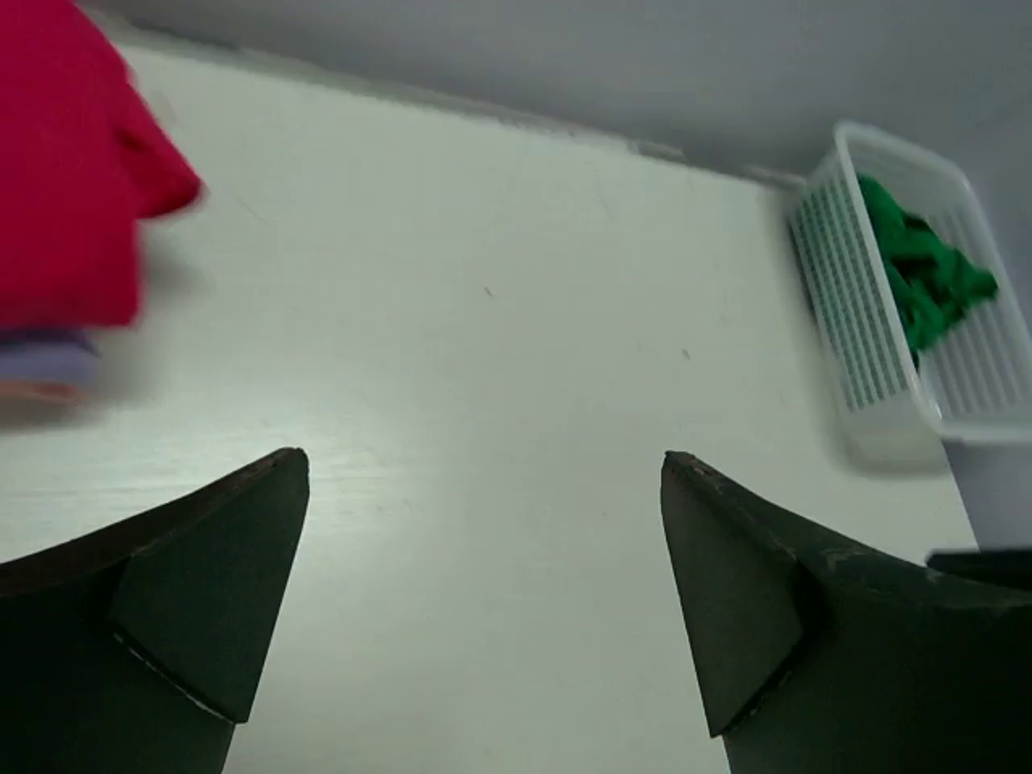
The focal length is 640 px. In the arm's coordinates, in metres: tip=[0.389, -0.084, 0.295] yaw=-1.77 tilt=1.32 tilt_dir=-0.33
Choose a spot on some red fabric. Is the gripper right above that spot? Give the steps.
Red fabric: at (87, 160)
Where the gripper would land: (277, 580)
Gap right in the picture ~ -0.126 m
Gap up in the picture ~ 0.158 m
Picture right, in the arm's axes = (cos(yaw), sin(yaw)) = (cos(-1.77), sin(-1.77)) = (-0.198, -0.980)
Picture up, in the arm's axes = (-sin(yaw), cos(yaw)) = (0.980, -0.198)
Move = gap right * picture right + gap up * picture up = -0.126 * (-0.198, -0.980) + 0.158 * (0.980, -0.198) = (0.180, 0.092) m
Goal = tip + move = (0.389, -0.084) + (0.180, 0.092) = (0.569, 0.008) m
Length of the move = sqrt(0.180**2 + 0.092**2) = 0.202 m
Lined up (within 0.02 m)? 0.202 >= 0.02, so no
